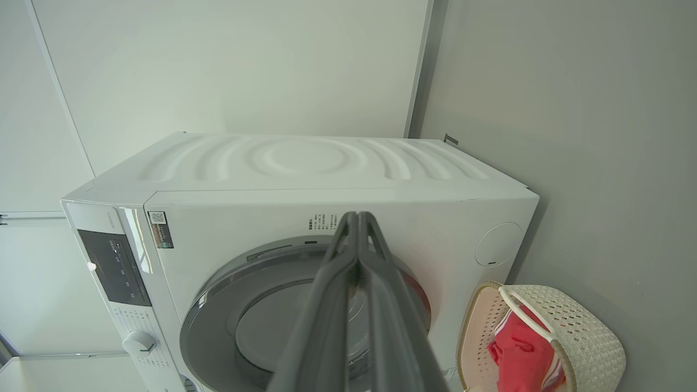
[INFO] pixel 459,305 depth: 46 cm
[INFO] proximity winner pixel 573,61 vs pixel 90,116: pixel 573,61
[INFO] measured depth of pixel 612,336: 31 cm
[INFO] pixel 456,161–pixel 428,162 distance: 6 cm
[INFO] sensor-to-pixel 490,72 distance: 49 cm
